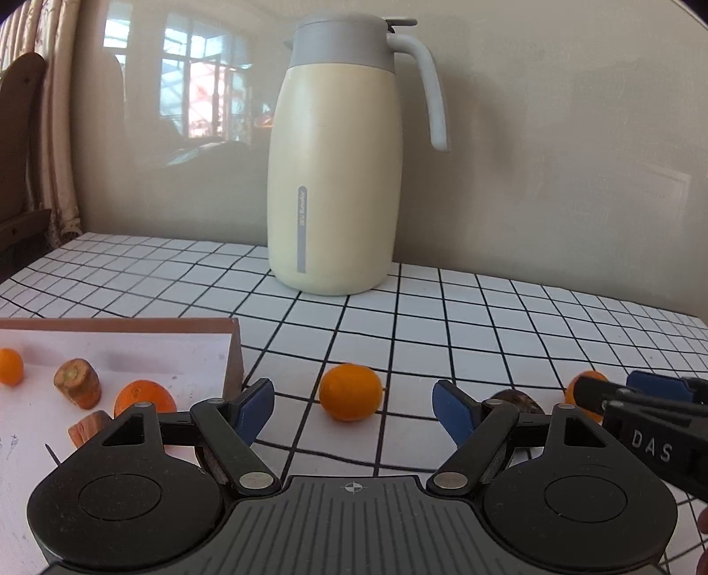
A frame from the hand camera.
Question: How wide must the gripper open to fit around the smooth orange fruit at (350, 390)? Round it.
Answer: 4 cm.

Question: Compute the norm of the vector from the tall cream thermos jug at (335, 158) to the smooth orange fruit at (350, 390). Round it.
Answer: 19 cm.

Question: Which one's nearer, the tall cream thermos jug or the smooth orange fruit at (350, 390)?
Answer: The smooth orange fruit.

